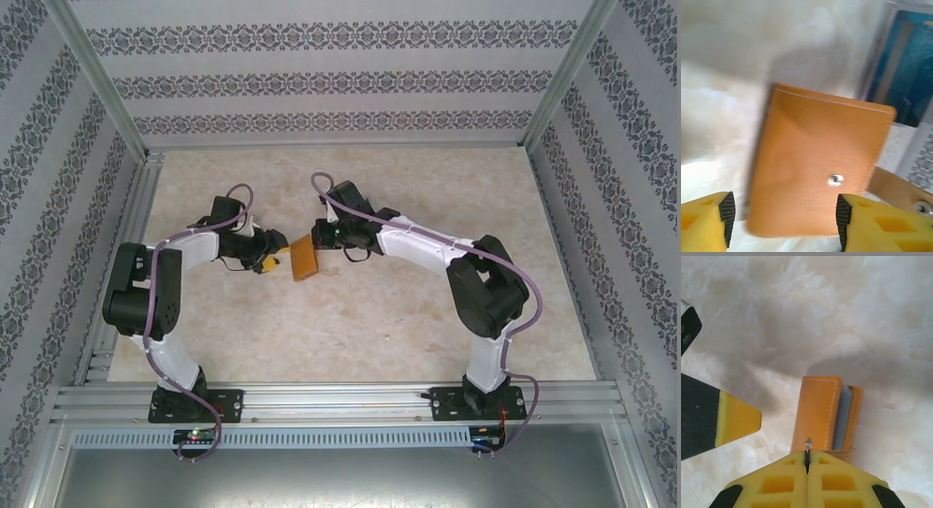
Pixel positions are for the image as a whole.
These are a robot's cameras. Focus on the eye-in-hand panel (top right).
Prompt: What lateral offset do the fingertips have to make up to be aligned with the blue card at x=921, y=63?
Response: Right by 4.6 inches

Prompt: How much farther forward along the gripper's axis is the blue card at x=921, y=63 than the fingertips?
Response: 4.5 inches

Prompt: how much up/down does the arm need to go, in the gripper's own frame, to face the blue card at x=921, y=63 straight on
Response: Up by 1.7 inches

